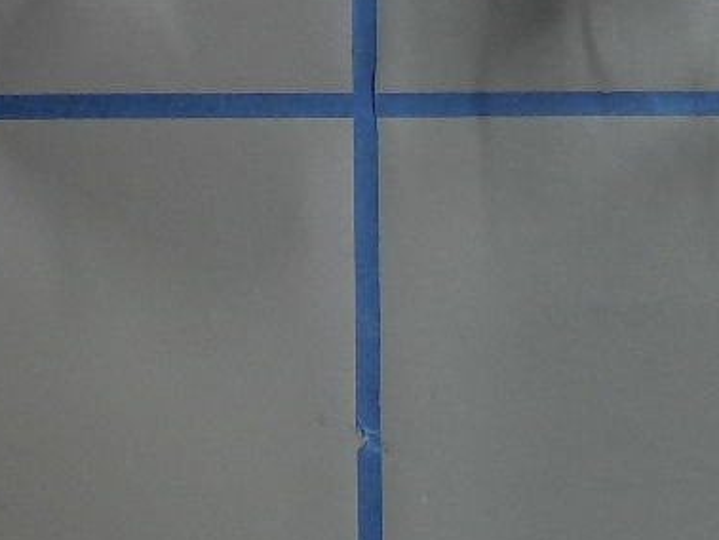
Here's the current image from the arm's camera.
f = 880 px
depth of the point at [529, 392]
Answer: About 14.4 in from the camera.
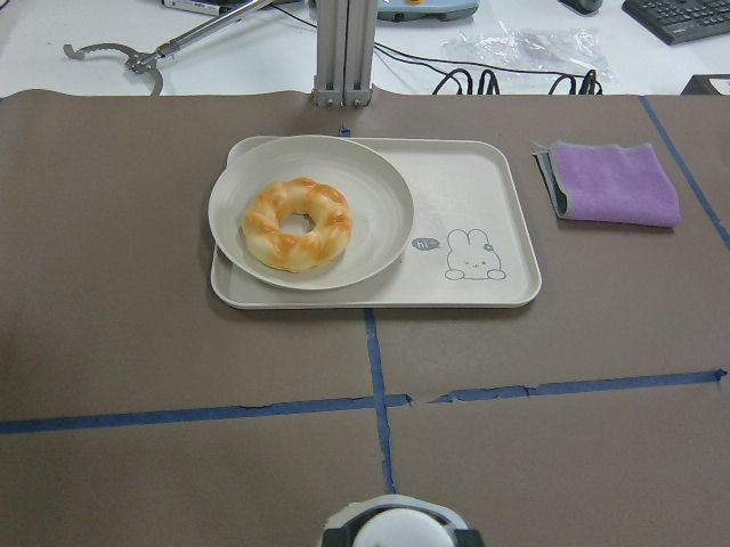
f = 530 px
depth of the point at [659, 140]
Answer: About 25.8 in from the camera.
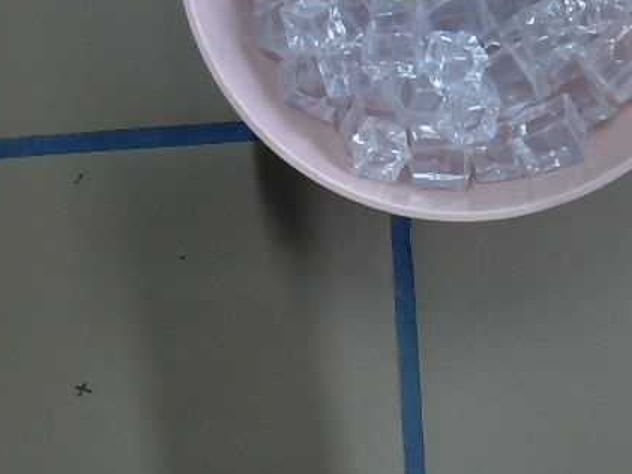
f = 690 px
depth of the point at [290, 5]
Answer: About 11.2 in from the camera.
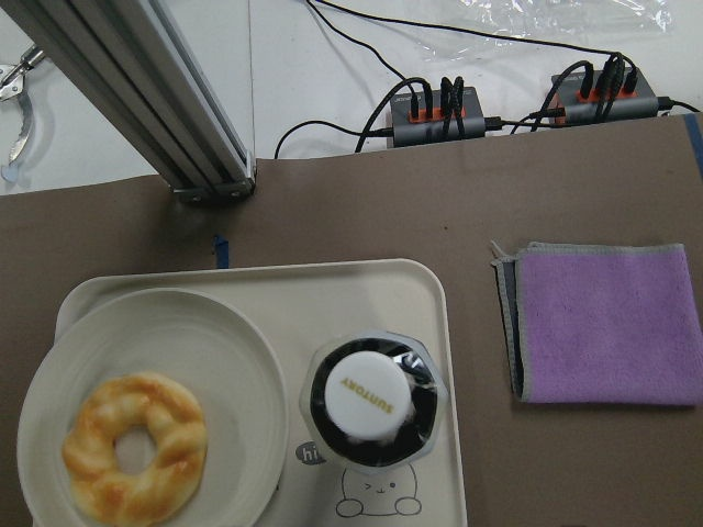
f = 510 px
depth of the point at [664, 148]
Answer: About 16.5 in from the camera.
